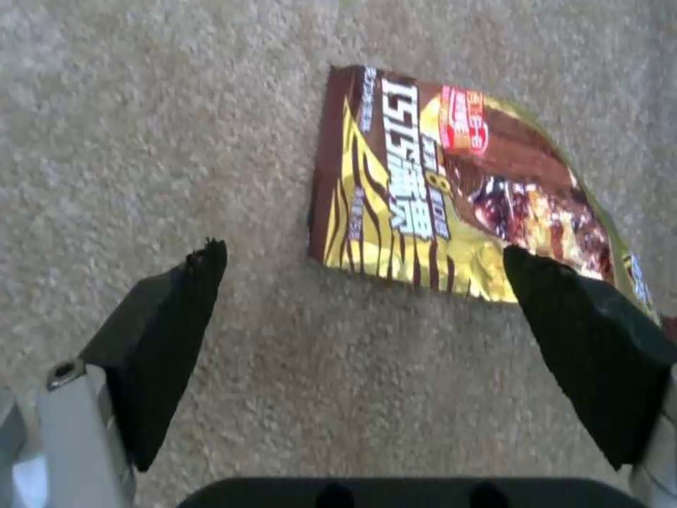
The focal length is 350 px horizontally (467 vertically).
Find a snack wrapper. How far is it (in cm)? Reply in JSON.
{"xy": [452, 212], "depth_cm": 14.8}
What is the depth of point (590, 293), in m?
0.09
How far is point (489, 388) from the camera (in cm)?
15.8
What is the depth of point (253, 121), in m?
0.15
